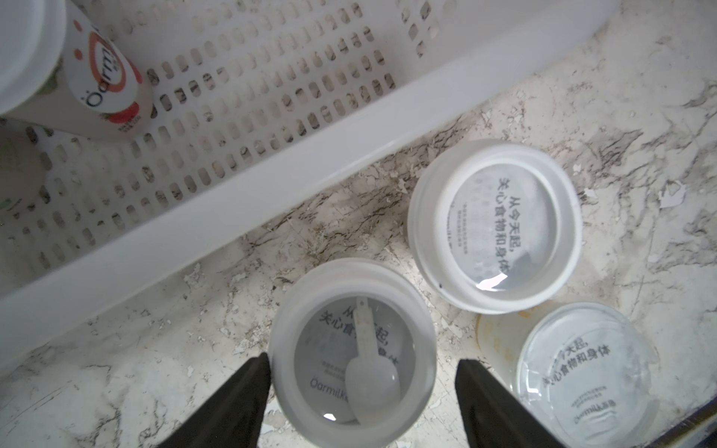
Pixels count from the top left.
### Tell me the distance between the camera and point (86, 35). Give it in centimeters. Tell me briefly.
From the lens, point (86, 35) is about 10.7 centimetres away.

### Tell me the distance between the camera and point (427, 394). Give it in centimeters. Tell me briefly.
From the lens, point (427, 394) is about 9.8 centimetres away.

### Tell me the distance between the camera and point (588, 134). Give it in centimeters. Tell me briefly.
From the lens, point (588, 134) is about 19.1 centimetres away.

### Tell me the distance between the camera and point (109, 350). Give it in centimeters. Tell me briefly.
From the lens, point (109, 350) is about 15.9 centimetres away.

### Tell me the distance between the camera and point (550, 102). Give it in centimeters. Tell me briefly.
From the lens, point (550, 102) is about 18.7 centimetres away.

### Tell me the distance between the camera and point (225, 321). Give it in centimeters. Tell me briefly.
From the lens, point (225, 321) is about 16.6 centimetres away.

### Measure the straight-line distance from point (550, 102) to point (225, 321). Give it in centimeters. Tell me briefly.
The estimated distance from point (225, 321) to point (550, 102) is 27.4 centimetres.

